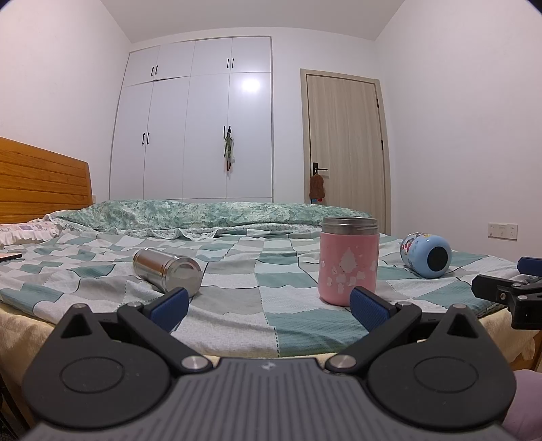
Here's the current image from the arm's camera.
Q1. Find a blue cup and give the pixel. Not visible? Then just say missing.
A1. 426,254

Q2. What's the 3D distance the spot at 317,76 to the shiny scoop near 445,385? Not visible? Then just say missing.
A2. missing

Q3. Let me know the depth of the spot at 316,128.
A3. ~2333 millimeters.

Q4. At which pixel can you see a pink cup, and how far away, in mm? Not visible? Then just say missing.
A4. 348,265, 295 millimeters

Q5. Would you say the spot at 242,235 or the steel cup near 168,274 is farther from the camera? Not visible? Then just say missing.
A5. The spot at 242,235.

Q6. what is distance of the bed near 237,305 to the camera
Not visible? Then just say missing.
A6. ~308 millimeters.

